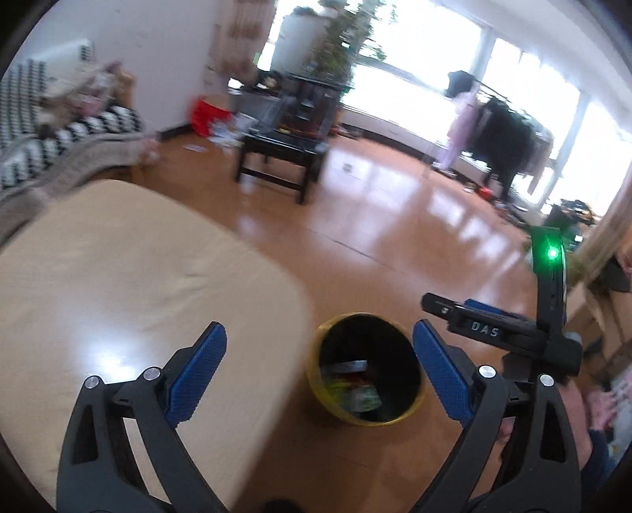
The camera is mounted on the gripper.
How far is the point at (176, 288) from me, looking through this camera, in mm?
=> 225 mm.
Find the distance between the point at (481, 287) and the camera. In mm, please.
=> 1131 mm.
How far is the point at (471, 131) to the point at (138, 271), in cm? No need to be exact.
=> 258 cm.
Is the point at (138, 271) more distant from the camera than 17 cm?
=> Yes.
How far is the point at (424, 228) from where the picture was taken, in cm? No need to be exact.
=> 140 cm.
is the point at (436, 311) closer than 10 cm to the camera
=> No.
